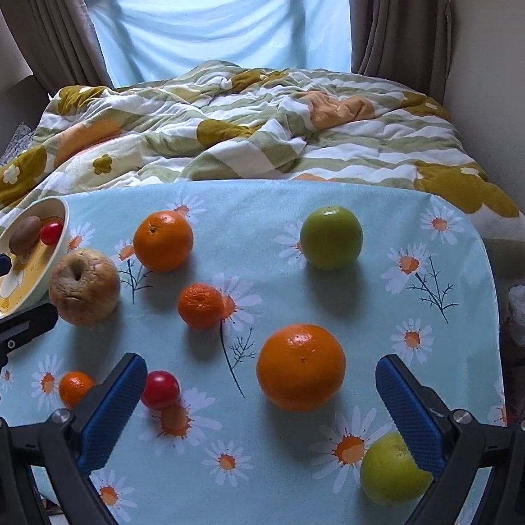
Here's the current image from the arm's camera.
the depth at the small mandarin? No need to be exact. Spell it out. Eighteen centimetres.
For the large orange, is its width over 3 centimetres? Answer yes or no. Yes.
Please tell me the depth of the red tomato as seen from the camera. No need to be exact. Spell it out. Eighteen centimetres.
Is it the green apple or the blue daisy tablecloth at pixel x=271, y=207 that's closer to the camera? The green apple.
